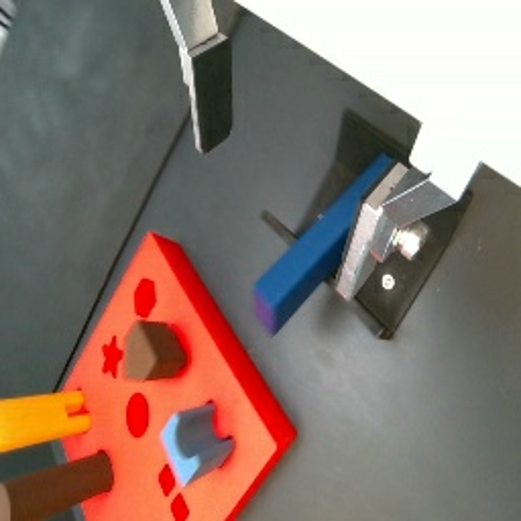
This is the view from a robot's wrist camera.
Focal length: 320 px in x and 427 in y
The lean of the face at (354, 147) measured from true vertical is 40 degrees.
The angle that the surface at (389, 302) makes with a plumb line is 90 degrees.
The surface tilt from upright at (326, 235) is 54 degrees.
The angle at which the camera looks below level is 61 degrees.
